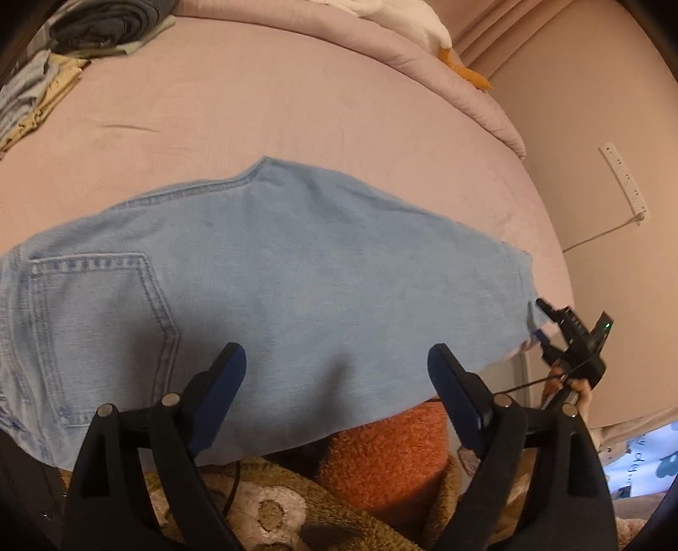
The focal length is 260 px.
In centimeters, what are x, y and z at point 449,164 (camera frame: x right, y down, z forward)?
(18.4, -18.7, 38.0)

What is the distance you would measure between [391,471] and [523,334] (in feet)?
0.89

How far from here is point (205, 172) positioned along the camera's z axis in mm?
179

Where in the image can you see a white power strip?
(625, 178)

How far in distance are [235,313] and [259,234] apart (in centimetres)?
6.0

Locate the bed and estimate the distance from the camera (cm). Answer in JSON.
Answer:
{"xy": [237, 101], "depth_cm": 22.3}

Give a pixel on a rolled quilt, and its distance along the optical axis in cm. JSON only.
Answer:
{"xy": [461, 80], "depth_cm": 57.2}

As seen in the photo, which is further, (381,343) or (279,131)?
(279,131)

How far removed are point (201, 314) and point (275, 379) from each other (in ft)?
0.20

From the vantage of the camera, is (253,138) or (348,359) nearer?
(348,359)

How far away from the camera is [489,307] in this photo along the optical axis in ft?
0.94

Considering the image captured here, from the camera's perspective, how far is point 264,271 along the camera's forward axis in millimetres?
173

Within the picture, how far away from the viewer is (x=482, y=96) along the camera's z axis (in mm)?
634

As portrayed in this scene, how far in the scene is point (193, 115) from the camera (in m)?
0.19

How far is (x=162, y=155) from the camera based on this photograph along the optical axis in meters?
0.16

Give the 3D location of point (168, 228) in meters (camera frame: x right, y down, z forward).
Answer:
(-0.115, -0.032, 0.144)

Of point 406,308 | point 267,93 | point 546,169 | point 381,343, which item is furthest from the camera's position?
point 546,169

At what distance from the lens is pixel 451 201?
335mm

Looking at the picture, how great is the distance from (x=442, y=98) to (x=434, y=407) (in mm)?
731

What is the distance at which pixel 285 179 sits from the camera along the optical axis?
7.29 inches
